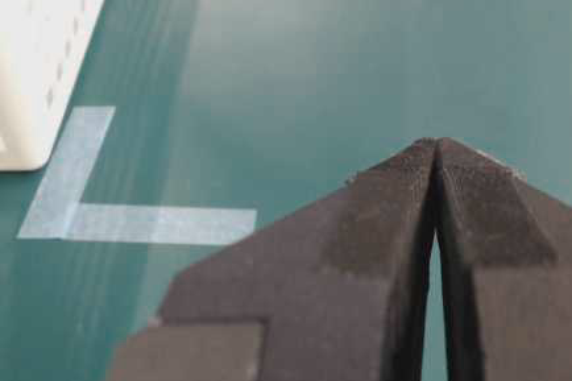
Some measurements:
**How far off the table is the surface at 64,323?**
Its height is 0.0 centimeters.

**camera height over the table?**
The camera is at 25.7 centimeters.

